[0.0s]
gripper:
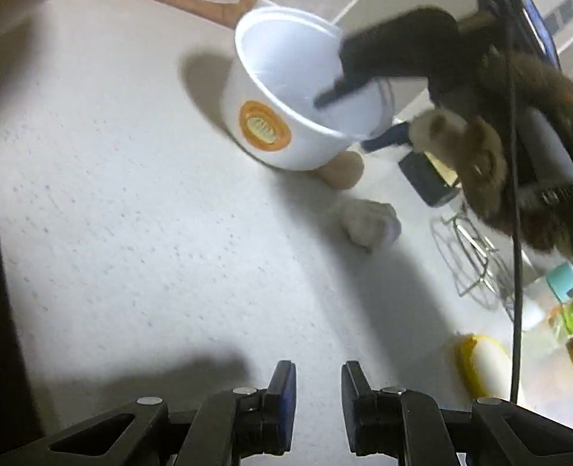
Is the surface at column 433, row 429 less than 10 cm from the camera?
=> yes
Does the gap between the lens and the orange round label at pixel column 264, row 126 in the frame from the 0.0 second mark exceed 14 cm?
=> yes
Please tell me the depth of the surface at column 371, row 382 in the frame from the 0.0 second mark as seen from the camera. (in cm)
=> 26.6
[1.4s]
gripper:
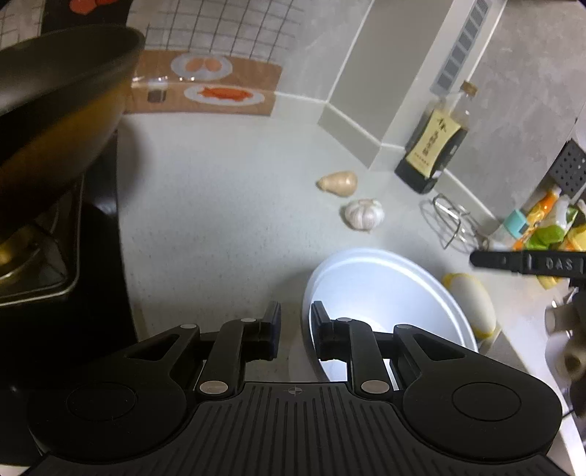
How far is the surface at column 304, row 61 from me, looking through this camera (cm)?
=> 47.9
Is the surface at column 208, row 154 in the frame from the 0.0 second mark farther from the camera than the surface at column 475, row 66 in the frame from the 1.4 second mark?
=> no
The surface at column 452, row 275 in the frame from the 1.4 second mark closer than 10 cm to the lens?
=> no
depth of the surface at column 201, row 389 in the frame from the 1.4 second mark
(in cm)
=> 5.6
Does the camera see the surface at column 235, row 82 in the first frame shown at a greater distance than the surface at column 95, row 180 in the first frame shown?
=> yes
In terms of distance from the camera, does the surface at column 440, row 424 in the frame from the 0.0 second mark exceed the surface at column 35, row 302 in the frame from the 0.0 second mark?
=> no
